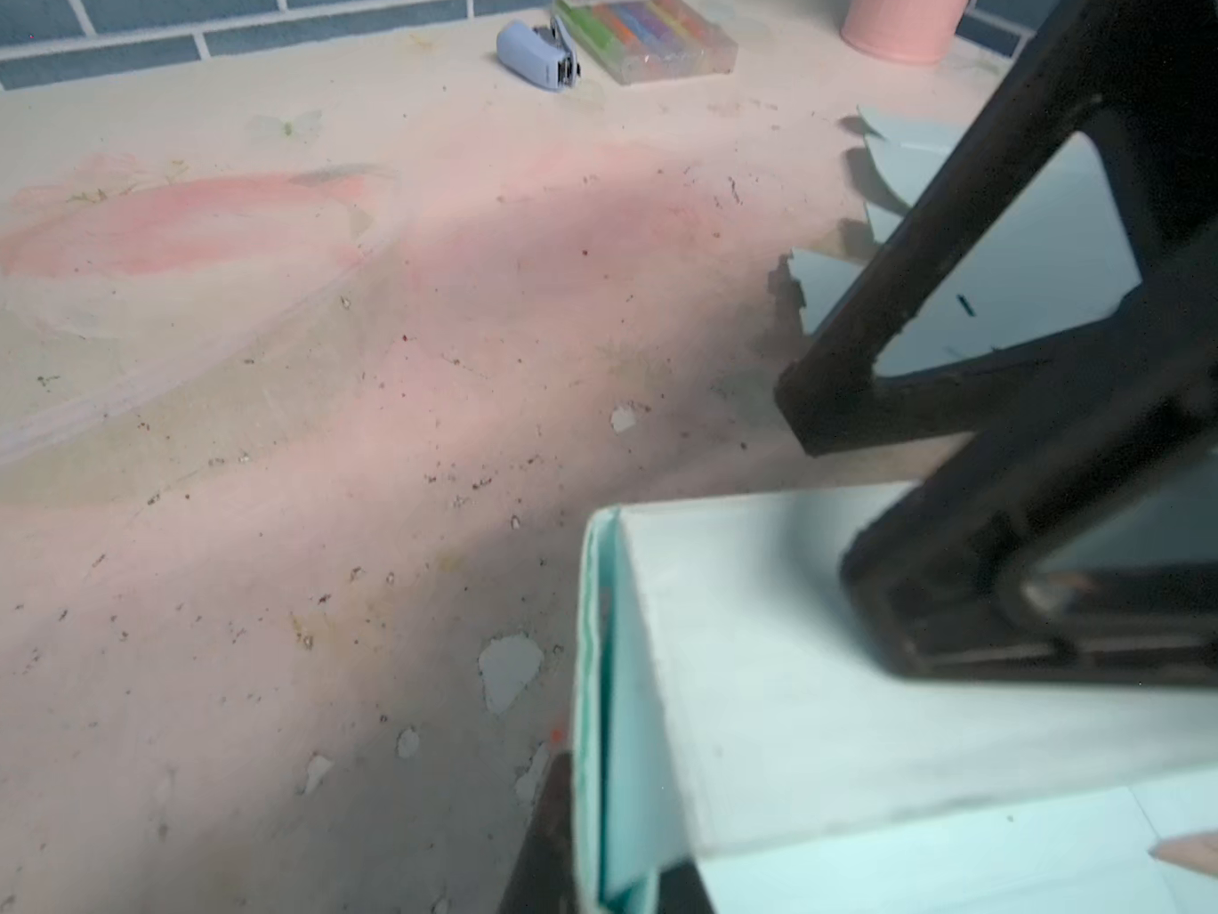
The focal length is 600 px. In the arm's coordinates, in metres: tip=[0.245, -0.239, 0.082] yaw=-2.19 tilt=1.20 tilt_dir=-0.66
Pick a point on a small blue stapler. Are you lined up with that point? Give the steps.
Small blue stapler: at (535, 52)
Going straight down, the gripper lands at: (564, 864)
Offset right in the picture: about -0.034 m
Offset up in the picture: about 0.435 m
Picture right, in the arm's axes = (cos(yaw), sin(yaw)) = (cos(-2.19), sin(-2.19)) = (-0.580, -0.814)
Picture up, in the arm's axes = (-sin(yaw), cos(yaw)) = (0.814, -0.580)
Move = offset right * picture right + offset up * picture up = -0.034 * (-0.580, -0.814) + 0.435 * (0.814, -0.580) = (0.374, -0.225) m
New position = tip + move = (0.245, -0.239) + (0.374, -0.225) = (0.619, -0.464) m
Distance to move = sqrt(0.374^2 + (-0.225)^2) = 0.436 m
Lined up (within 0.02 m)? 0.436 >= 0.02, so no
